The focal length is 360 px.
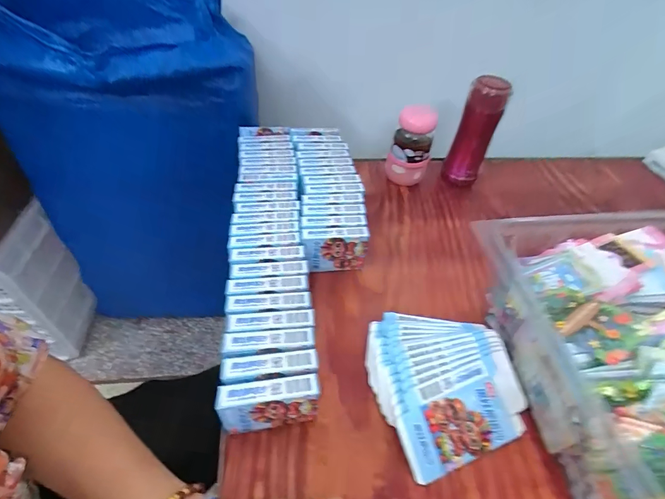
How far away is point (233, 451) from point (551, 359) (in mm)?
325

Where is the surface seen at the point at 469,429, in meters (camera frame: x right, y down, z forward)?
(0.140, 0.185, 0.370)

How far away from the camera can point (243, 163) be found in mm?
596

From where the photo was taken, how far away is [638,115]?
0.773m

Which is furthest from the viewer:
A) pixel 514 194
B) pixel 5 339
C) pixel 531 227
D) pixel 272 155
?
pixel 514 194

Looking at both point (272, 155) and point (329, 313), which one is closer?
point (329, 313)

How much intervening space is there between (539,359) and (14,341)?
482mm

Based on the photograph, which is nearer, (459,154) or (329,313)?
(329,313)

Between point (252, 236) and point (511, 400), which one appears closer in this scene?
point (511, 400)

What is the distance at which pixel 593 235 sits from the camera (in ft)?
1.473

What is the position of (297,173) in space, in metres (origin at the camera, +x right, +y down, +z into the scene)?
(-0.058, -0.124, 0.586)

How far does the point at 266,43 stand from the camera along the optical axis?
72.1cm

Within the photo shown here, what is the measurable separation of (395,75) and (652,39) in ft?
1.519

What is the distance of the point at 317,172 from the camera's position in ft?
1.927

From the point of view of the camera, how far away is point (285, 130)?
696 mm

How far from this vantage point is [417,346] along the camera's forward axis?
41.2cm

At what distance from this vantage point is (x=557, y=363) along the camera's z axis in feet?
1.122

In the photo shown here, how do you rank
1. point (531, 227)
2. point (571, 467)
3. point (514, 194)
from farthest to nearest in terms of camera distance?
point (514, 194)
point (531, 227)
point (571, 467)

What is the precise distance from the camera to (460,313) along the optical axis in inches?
20.01

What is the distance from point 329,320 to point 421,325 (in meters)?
0.116

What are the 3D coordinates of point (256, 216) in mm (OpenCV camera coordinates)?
(-108, -47, 508)

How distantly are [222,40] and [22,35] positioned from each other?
311mm

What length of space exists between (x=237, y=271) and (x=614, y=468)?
1.334 ft
